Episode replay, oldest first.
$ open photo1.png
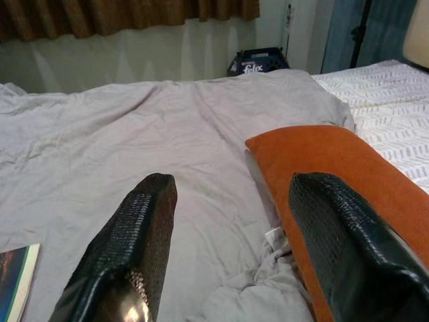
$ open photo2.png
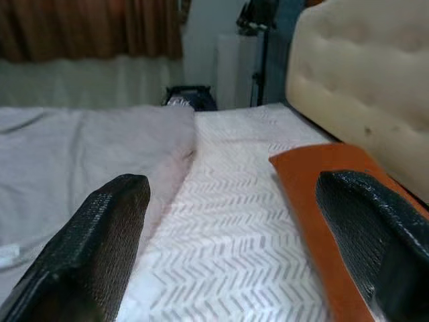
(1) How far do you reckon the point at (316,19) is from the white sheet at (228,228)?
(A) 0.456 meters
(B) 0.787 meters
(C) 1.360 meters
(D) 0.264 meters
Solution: (B)
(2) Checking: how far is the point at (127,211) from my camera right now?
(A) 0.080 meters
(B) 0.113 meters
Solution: (A)
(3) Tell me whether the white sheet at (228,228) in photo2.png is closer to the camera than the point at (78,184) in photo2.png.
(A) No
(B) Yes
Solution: (B)
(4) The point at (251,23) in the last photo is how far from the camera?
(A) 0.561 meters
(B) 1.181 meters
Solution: (B)
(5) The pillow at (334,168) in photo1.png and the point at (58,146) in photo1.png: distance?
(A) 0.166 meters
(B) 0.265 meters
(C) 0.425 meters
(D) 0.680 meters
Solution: (D)
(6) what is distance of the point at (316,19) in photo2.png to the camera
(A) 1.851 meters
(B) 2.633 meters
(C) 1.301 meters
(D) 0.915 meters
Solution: (D)
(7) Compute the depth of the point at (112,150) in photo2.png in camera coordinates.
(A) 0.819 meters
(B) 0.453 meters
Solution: (A)
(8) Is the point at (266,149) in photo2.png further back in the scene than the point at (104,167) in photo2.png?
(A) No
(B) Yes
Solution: (B)
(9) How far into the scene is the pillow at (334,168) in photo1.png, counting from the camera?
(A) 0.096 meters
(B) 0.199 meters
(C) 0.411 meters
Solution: (C)
